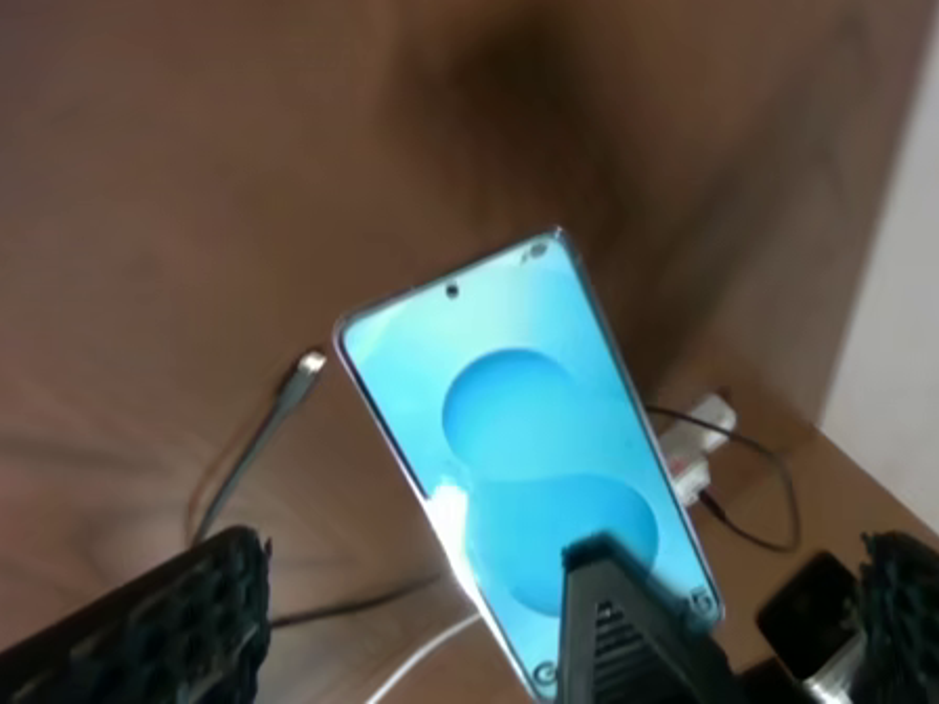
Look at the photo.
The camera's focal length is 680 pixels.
<question>What distance lies between the phone at (481,357) and the tips of the gripper?
Options: 3.7 in | 5.5 in | 8.0 in | 11.7 in</question>
<answer>3.7 in</answer>
